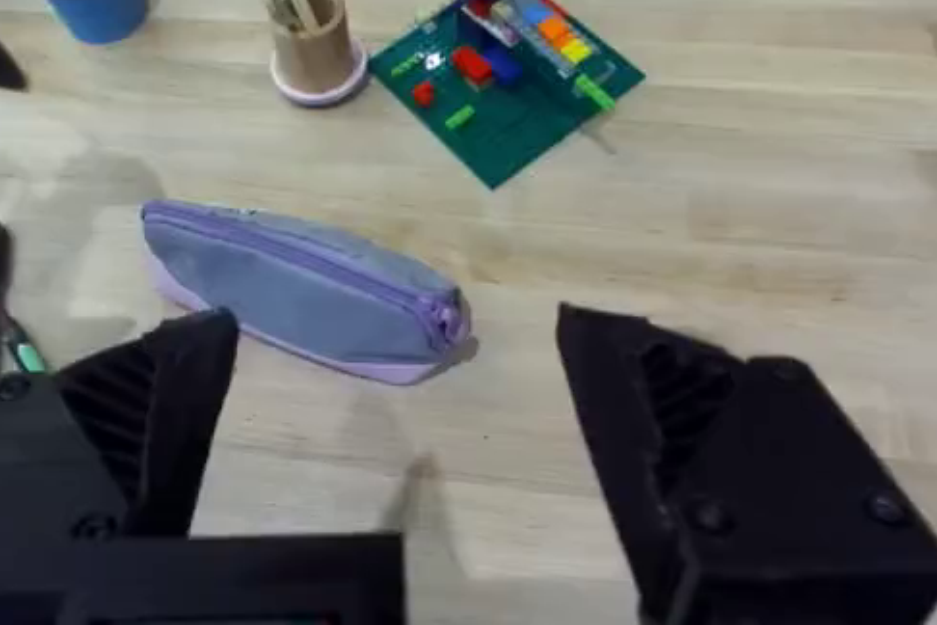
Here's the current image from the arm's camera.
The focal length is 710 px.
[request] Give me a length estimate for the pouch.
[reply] 21 cm
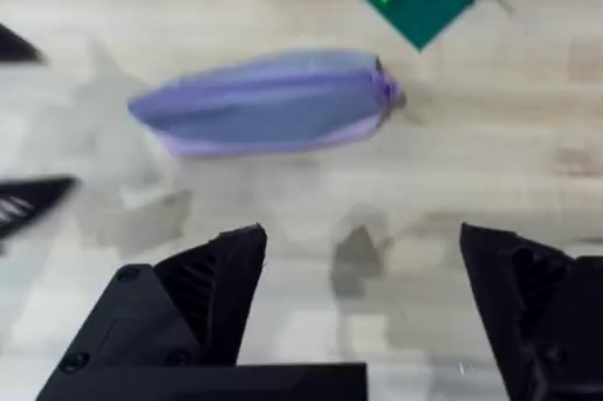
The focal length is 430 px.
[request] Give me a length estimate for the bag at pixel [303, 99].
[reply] 21 cm
